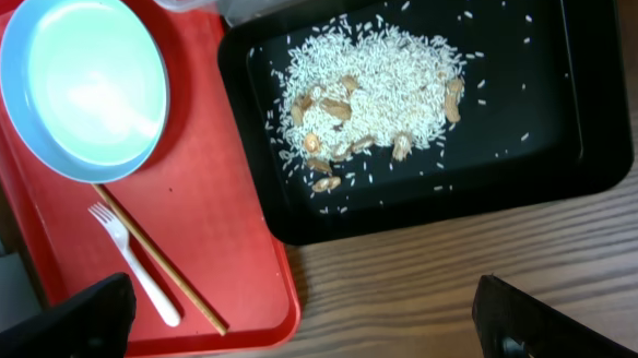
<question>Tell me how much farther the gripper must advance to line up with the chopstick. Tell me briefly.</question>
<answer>Roughly 240 millimetres ahead of the tips.</answer>
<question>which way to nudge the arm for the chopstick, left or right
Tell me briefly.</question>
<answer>That's left.</answer>
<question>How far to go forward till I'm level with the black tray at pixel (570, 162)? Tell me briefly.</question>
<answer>Approximately 184 millimetres.</answer>
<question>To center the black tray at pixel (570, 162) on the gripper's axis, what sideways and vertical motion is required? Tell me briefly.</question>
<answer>Move the gripper 212 millimetres right and 45 millimetres down.</answer>
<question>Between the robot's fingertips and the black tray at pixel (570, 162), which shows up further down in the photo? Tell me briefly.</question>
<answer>The robot's fingertips are further down in the photo.</answer>
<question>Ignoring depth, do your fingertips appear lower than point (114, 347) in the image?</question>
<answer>No.</answer>
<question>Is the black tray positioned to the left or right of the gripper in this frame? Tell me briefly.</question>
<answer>For the black tray, it's right.</answer>
